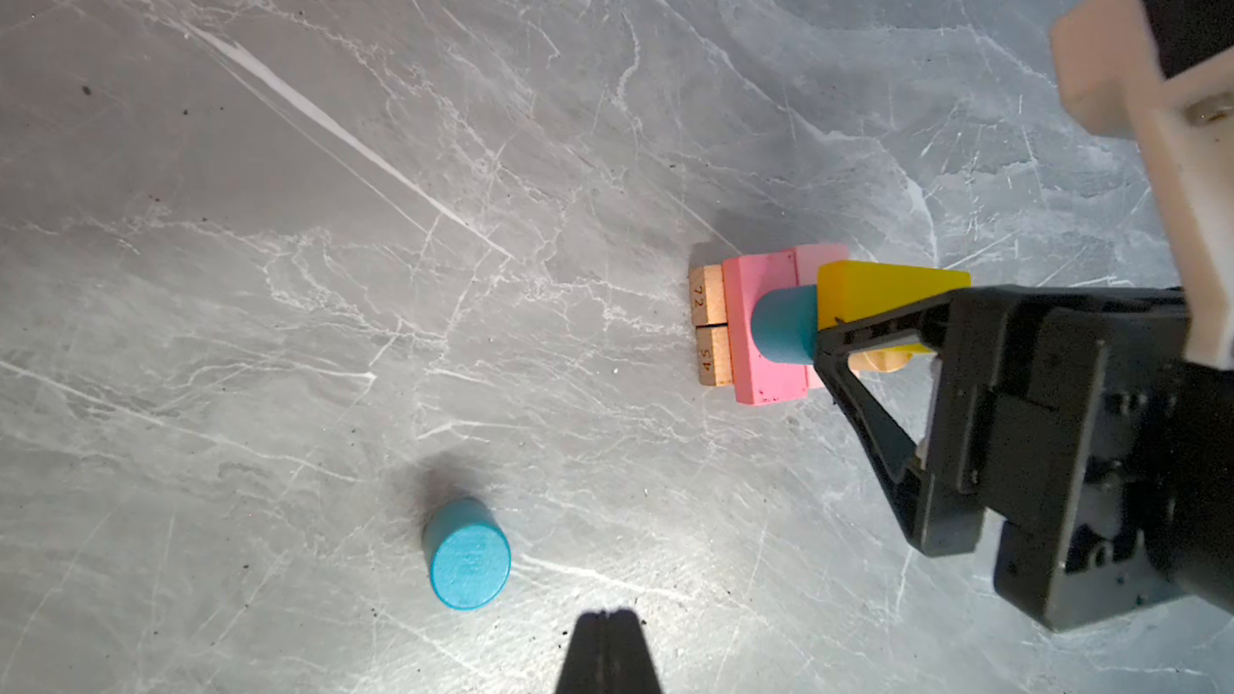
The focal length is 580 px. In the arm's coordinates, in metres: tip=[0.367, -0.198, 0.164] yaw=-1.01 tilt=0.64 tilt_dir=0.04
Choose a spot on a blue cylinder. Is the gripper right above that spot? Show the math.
Blue cylinder: pixel (469, 558)
Where the gripper would land: (471, 477)
Error right in the image: about -0.003 m
Error up in the image: about -0.020 m
Image right, in the arm's axes = (cos(yaw), sin(yaw)) = (cos(-1.01), sin(-1.01)) = (0.532, -0.847)
Image up, in the arm's axes = (-sin(yaw), cos(yaw)) = (0.847, 0.532)
Move = error right * image right + error up * image up = -0.003 * (0.532, -0.847) + (-0.020) * (0.847, 0.532) = (-0.019, -0.008) m
New position = tip + move = (0.367, -0.198) + (-0.019, -0.008) = (0.348, -0.206) m
Distance to move = sqrt((-0.019)^2 + (-0.008)^2) = 0.021 m
Lined up (within 0.02 m)? 0.021 >= 0.02, so no
